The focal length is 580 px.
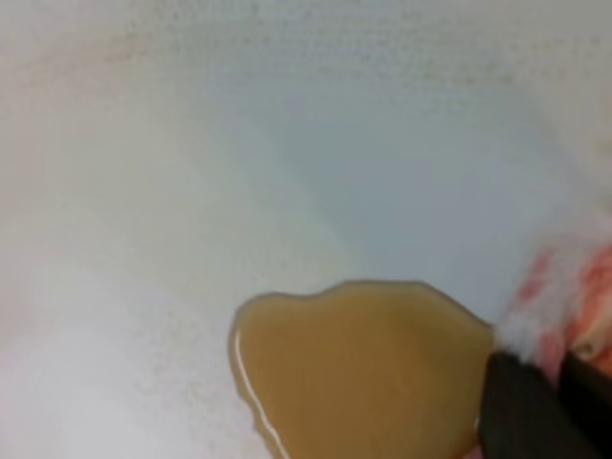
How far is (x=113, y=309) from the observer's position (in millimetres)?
166

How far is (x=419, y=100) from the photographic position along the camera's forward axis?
0.451 feet

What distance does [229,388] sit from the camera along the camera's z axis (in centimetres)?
15.8

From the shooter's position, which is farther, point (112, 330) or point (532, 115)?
point (112, 330)

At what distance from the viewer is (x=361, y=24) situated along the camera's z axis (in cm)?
14.0

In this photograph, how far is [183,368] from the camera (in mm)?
162

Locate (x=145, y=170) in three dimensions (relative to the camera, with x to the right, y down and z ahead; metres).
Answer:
(-0.041, -0.021, 0.159)

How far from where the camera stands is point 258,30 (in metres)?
0.147

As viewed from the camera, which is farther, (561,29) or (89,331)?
(89,331)

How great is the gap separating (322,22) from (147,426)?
11.9 centimetres

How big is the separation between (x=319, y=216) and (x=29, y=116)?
91mm

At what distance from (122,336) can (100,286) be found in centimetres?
1.6

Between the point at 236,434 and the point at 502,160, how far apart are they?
0.323 feet

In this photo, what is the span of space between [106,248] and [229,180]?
42 millimetres

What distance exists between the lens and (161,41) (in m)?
0.155

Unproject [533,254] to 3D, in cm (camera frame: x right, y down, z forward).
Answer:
(5.4, 0.2, 13.3)

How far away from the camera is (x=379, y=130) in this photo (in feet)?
0.462

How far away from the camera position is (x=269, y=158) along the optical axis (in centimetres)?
14.9

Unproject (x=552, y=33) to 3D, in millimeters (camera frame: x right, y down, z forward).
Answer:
(56, -47, 128)

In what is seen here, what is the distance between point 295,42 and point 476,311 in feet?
0.255
